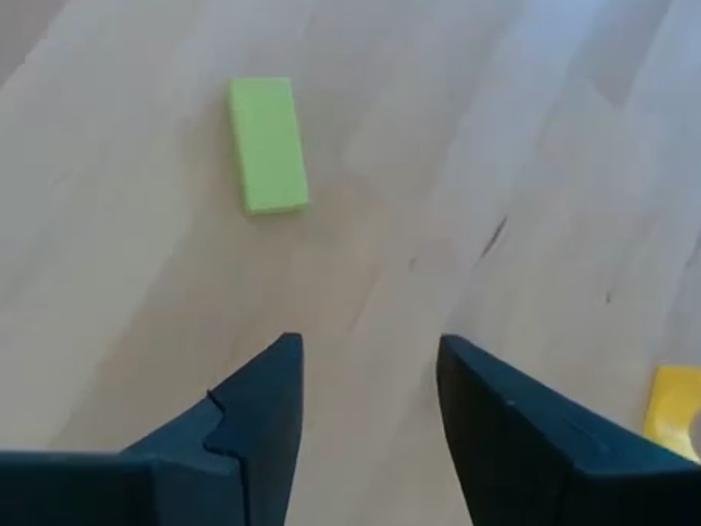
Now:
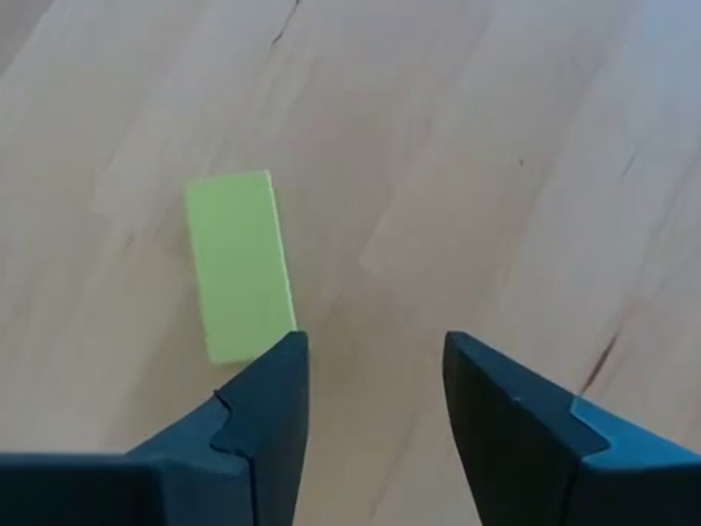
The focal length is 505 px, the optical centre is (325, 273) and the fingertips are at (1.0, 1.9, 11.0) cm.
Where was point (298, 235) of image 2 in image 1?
[307, 130]
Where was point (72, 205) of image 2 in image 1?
[139, 94]
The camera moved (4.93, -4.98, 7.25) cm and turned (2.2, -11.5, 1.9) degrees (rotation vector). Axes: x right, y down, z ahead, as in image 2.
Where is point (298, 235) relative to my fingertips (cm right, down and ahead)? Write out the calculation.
Match in image 1: (307, 130)
Lens distortion: small
With the camera's turn undone = (307, 130) rotated by (-2.2, 11.5, -1.9) degrees = (404, 148)
Shift in x = 404 − 298 = 106 px
Pixels from centre = 404 − 325 = 79 px
Depth = (focal length × move right − pixels from centre × move ahead) ÷ shift = (505 × 4.93 − 79 × 7.25) ÷ 106 = (2489.65 − 572.75) ÷ 106 = 1916.9 ÷ 106 = 18.1 cm
Right of the camera = (x − centre x) × depth ÷ focal length = (298 − 325) × 18.1 ÷ 505 = -1.0 cm
Down from the camera = (y − centre y) × depth ÷ focal length = (235 − 273) × 18.1 ÷ 505 = -1.4 cm
From the fingertips = (right, down, depth) − fingertips = (-1.0, -1.4, 18.1) − (1.0, 1.9, 11.0) = (-2.0, -3.3, 7.1) cm
Between the fingers? no
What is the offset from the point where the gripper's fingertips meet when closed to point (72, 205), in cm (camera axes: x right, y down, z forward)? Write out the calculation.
Match in image 1: (139, 94)
Lens distortion: small
With the camera's turn undone = (139, 94) rotated by (-2.2, 11.5, -1.9) degrees = (244, 128)
Shift in x = 244 − 72 = 172 px
Pixels from centre = 244 − 325 = -81 px
Depth = (focal length × move right − pixels from centre × move ahead) ÷ shift = (505 × 4.93 − (-81) × 7.25) ÷ 172 = (2489.65 − (-587.25)) ÷ 172 = 3076.9 ÷ 172 = 17.9 cm
Right of the camera = (x − centre x) × depth ÷ focal length = (72 − 325) × 17.9 ÷ 505 = -9.0 cm
Down from the camera = (y − centre y) × depth ÷ focal length = (205 − 273) × 17.9 ÷ 505 = -2.4 cm
From the fingertips = (right, down, depth) − fingertips = (-9.0, -2.4, 17.9) − (1.0, 1.9, 11.0) = (-10.0, -4.3, 6.9) cm
Between the fingers? no
